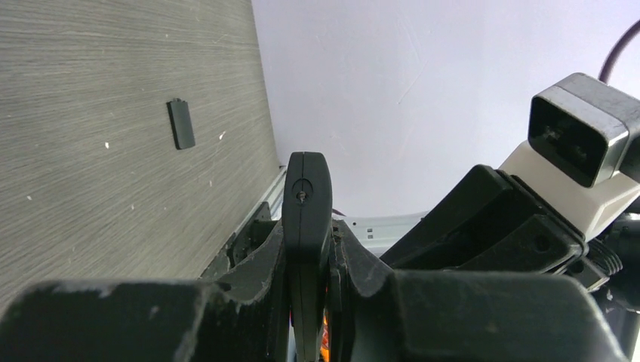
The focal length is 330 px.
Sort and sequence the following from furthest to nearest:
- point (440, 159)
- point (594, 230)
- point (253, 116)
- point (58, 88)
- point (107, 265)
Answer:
point (440, 159), point (253, 116), point (107, 265), point (58, 88), point (594, 230)

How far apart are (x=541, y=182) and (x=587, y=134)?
38 mm

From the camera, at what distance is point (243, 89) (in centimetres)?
61.7

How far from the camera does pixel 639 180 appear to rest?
5.74 inches

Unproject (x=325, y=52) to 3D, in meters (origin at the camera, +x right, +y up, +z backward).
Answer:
(0.013, 0.298, -0.748)

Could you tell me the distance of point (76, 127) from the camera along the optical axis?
0.25 meters

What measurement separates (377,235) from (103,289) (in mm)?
510

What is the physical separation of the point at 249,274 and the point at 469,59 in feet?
2.58

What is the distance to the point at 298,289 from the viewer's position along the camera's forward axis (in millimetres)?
95

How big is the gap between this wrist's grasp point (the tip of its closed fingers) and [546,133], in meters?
0.13

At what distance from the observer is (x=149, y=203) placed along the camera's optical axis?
1.087 ft

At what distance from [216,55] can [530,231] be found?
50.0 cm

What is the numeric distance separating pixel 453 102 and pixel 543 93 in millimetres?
650

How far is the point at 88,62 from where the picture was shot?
0.887ft

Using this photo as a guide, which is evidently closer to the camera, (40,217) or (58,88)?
(40,217)

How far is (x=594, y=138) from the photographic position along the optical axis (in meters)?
0.14

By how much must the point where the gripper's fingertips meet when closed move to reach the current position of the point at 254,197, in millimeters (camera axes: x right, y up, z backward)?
(-123, -11, -483)

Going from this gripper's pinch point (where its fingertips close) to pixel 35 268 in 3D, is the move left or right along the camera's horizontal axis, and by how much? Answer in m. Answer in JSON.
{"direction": "left", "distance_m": 0.187}

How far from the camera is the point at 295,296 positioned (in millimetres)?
97

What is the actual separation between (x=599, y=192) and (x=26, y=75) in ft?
1.14

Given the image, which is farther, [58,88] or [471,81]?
[471,81]

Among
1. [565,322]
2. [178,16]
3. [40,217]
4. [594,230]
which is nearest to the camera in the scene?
[565,322]

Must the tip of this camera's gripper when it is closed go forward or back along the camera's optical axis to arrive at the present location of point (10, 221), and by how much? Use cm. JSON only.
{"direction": "forward", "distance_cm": 5.4}

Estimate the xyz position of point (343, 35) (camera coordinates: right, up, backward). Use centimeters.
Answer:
(5.4, 32.9, -73.1)

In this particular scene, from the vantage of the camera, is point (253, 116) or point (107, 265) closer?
point (107, 265)

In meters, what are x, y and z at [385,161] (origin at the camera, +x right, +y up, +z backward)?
(0.165, 0.051, -0.824)

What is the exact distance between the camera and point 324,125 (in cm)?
80.8
